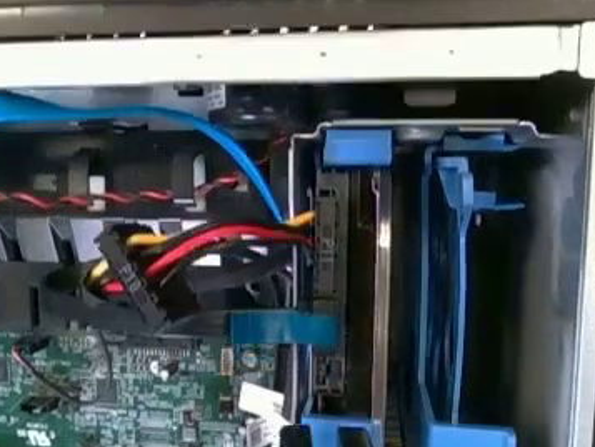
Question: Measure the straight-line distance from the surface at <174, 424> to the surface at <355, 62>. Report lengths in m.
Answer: 0.230m

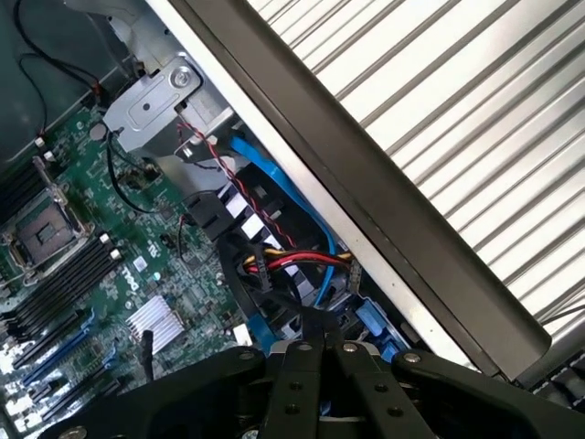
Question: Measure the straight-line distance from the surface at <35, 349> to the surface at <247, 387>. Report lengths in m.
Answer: 0.386m

